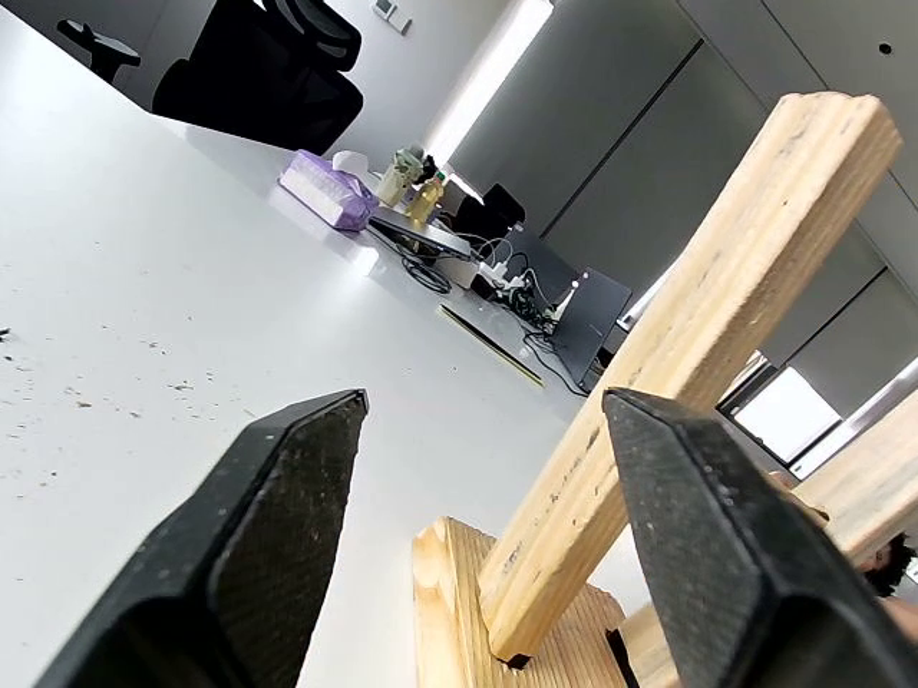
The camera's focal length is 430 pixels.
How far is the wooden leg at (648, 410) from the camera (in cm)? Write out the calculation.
Actual size ≈ 21.9 cm
Endpoints: (491, 647), (858, 97)
Size in pixels = sqrt((858 - 491)^2 + (647 - 97)^2) = 661 px
Depth = focal length * actual size / size in pixels = 430 * 21.9 / 661 = 14.2 cm
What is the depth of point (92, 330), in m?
0.19
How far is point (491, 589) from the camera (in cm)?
18.0
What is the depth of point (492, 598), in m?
0.18
